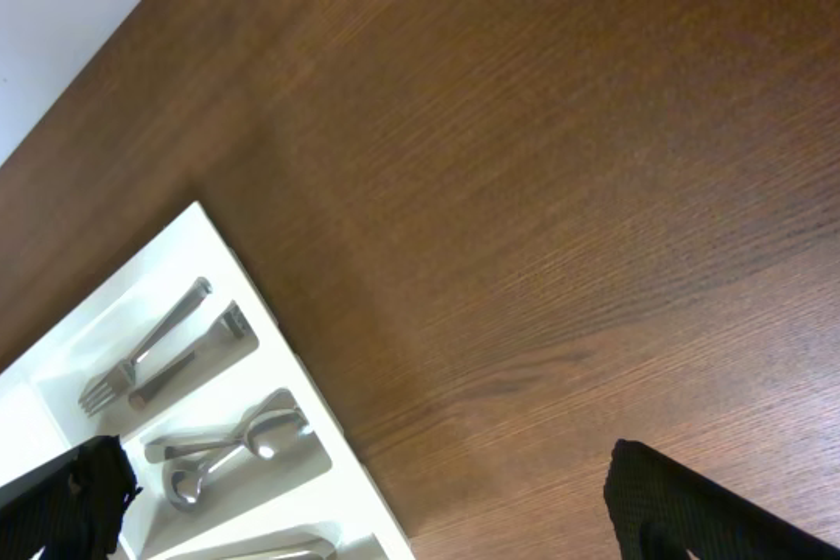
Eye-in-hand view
Operator: How much does the wrist need to advance for the fingertips to be even with the metal cutlery handle at (201, 290)?
Robot: approximately 31.2 centimetres
Operator: how much left or right till im lined up with the metal cutlery handle at (201, 290)
Robot: left by 14.0 centimetres
